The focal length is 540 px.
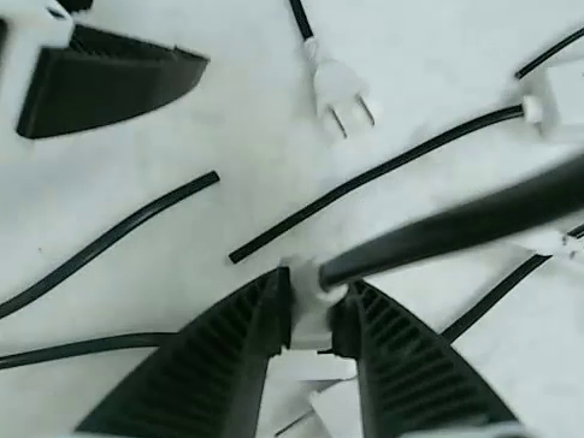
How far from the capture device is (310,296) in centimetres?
12.6

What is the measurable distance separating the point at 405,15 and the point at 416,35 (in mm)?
12

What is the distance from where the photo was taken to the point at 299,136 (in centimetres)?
22.8

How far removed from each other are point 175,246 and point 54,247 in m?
0.048

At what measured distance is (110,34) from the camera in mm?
150

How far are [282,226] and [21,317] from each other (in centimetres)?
10.4

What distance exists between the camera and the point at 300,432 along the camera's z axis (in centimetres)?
19.1

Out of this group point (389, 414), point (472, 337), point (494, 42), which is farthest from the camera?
point (494, 42)

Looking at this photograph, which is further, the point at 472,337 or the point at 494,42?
the point at 494,42

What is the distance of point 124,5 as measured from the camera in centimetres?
26.1

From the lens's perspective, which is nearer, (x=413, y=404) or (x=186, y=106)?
(x=413, y=404)

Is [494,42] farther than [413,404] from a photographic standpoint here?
Yes

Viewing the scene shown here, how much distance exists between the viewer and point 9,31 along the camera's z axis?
0.386ft

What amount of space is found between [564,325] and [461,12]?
0.142 m

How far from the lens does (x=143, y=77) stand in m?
0.149

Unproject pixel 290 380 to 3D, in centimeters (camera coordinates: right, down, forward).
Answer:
(0.0, 5.8, 19.6)

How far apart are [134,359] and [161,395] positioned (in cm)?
12.3

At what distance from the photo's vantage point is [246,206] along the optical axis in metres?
0.220

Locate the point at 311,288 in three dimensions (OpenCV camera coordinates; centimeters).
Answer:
(0.4, 1.6, 12.5)

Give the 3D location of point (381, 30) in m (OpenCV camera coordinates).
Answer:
(0.040, -0.085, 0.240)

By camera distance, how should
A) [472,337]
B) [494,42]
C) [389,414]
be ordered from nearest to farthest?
[389,414] < [472,337] < [494,42]

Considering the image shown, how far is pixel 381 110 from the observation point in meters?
0.227

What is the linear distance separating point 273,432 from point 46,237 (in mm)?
118
